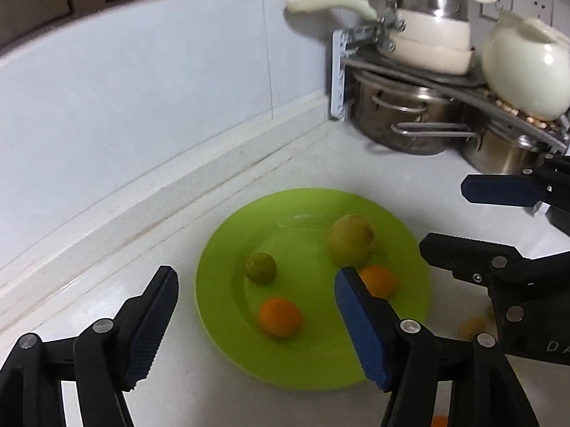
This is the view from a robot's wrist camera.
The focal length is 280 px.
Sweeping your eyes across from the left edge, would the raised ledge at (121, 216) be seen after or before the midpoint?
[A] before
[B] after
A
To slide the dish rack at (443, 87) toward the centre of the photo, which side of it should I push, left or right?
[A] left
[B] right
B
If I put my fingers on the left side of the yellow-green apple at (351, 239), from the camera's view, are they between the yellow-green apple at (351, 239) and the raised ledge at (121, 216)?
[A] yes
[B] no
A
